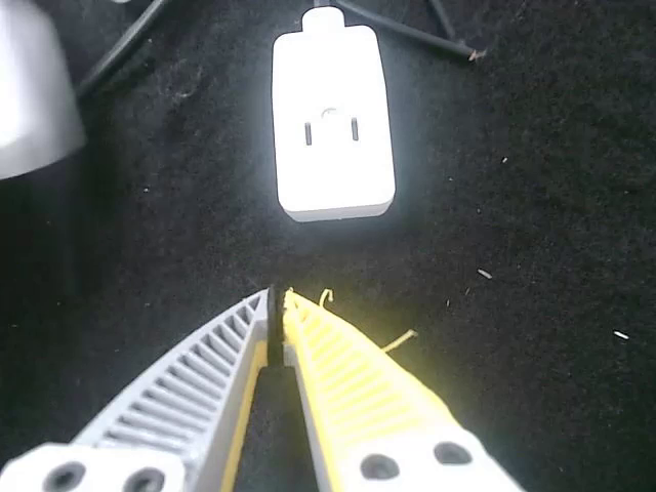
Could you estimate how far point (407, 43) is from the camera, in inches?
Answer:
The range from the camera to point (407, 43) is 5.5 inches.
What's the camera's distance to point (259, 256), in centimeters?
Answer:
The camera is separated from point (259, 256) by 13.7 centimeters.
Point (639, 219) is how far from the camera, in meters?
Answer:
Seen from the camera, point (639, 219) lies at a depth of 0.129 meters.
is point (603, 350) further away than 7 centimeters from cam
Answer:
yes
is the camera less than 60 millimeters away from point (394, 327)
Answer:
no
